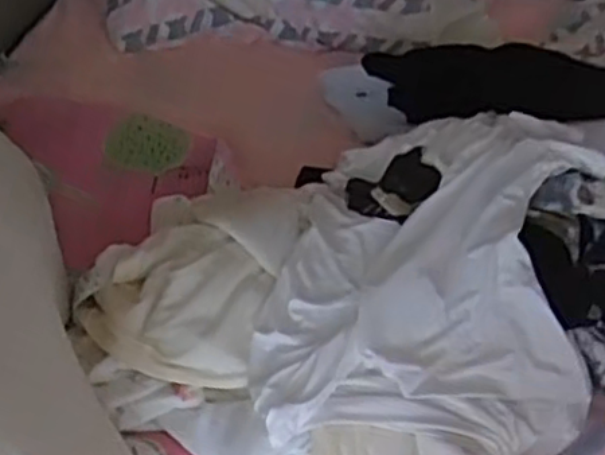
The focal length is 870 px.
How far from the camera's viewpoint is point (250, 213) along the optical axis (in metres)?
1.027

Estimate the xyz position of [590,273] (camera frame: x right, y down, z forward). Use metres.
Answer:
(0.305, 0.051, 0.953)

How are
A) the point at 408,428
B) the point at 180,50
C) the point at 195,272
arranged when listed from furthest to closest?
the point at 180,50 → the point at 195,272 → the point at 408,428

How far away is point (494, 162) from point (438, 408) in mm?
286

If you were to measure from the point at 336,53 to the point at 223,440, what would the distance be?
72.1 centimetres

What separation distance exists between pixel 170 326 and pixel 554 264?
16.36 inches

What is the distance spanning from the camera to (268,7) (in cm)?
137.0

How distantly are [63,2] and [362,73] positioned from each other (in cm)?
50.3

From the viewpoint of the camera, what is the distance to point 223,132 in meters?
1.337

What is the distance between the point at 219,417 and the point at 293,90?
635 mm

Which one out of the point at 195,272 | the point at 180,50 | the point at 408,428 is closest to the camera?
the point at 408,428

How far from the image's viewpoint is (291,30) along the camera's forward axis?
137.9 centimetres

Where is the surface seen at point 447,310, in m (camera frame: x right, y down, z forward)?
(0.146, 0.085, 0.894)

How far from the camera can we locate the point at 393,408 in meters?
0.843

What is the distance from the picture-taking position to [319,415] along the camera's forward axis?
0.828 meters

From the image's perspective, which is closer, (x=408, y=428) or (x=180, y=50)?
(x=408, y=428)

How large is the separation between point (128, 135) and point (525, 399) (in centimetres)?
64.9

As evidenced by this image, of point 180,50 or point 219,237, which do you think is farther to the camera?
point 180,50

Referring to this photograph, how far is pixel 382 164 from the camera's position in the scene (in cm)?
103.1

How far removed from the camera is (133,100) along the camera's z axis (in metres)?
1.318

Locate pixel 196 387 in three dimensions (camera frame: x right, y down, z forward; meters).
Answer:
(-0.109, 0.165, 0.887)

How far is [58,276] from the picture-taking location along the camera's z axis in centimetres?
94.1
